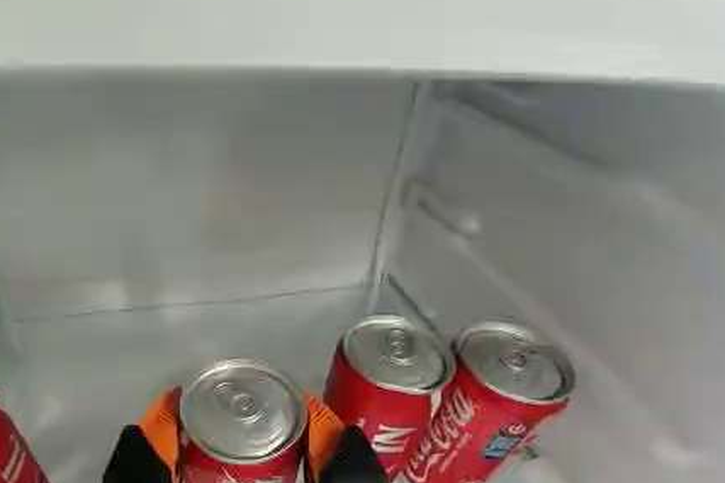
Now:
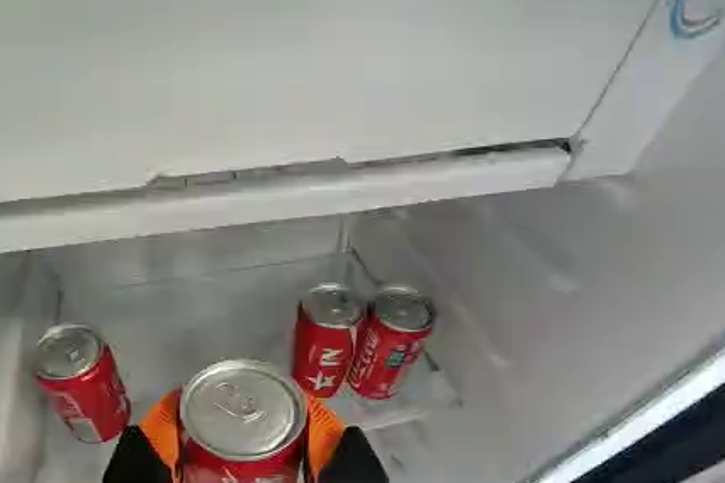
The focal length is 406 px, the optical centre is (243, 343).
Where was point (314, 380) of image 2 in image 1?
hidden
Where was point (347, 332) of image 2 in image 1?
[423, 400]
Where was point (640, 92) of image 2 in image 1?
out of view
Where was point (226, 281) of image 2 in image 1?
[222, 314]
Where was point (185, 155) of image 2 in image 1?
out of view
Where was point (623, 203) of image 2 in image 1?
out of view
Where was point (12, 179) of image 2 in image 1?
out of view
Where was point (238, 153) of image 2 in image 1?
out of view
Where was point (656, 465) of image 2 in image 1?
out of view
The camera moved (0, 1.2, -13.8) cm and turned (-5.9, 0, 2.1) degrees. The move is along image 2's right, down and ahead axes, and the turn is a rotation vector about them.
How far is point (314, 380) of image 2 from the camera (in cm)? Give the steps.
In image 1: hidden, so can't triangulate
Depth by eye ≈ 36.5 cm
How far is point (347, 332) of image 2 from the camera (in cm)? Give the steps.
In image 1: (423, 400)
Lens distortion: small
With the camera's turn undone = (423, 400) rotated by (5.9, 0, -2.1) degrees = (423, 351)
Shift in x = 423 - 347 = 76 px
Pixels from centre = 423 - 243 = 180 px
Depth = (focal length × move right - pixels from centre × move ahead) / shift = (406 × 0 - 180 × (-13.8)) / 76 = (0 - (-2484)) / 76 = 2484 / 76 = 32.7 cm
